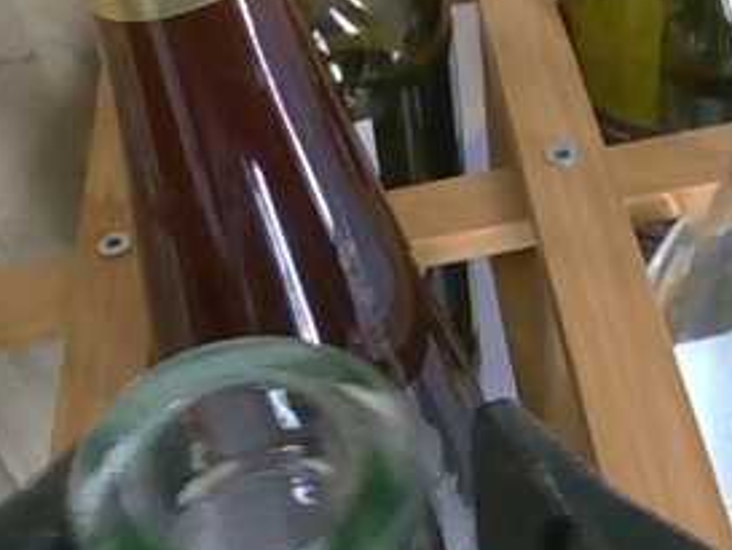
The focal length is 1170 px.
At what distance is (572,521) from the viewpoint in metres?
0.099

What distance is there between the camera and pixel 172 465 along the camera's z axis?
116mm

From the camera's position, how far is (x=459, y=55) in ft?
1.101

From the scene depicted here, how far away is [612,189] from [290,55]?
101 millimetres

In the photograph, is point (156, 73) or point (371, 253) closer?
point (156, 73)

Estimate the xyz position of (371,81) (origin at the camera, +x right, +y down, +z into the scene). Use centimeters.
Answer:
(0.1, -4.7, 28.6)

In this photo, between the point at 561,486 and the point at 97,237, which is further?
the point at 97,237

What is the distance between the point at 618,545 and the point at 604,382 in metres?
0.130

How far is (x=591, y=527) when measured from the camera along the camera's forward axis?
9.9cm

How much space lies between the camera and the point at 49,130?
34.6 cm

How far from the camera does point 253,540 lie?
11.5 centimetres

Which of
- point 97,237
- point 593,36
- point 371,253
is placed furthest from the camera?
point 593,36

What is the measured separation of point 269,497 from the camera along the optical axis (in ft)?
0.385

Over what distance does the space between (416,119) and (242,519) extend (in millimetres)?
193

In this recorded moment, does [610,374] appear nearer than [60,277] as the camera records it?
Yes

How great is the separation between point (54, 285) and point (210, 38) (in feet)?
0.382

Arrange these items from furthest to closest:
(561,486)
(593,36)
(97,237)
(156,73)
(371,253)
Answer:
(593,36) → (97,237) → (371,253) → (156,73) → (561,486)

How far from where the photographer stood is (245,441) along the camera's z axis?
121 mm

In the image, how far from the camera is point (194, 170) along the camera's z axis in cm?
18.8

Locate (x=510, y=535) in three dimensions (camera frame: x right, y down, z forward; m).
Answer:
(0.014, 0.026, 0.117)

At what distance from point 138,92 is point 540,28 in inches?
5.92

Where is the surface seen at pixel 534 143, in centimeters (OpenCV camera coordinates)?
(3.9, -3.0, 27.1)
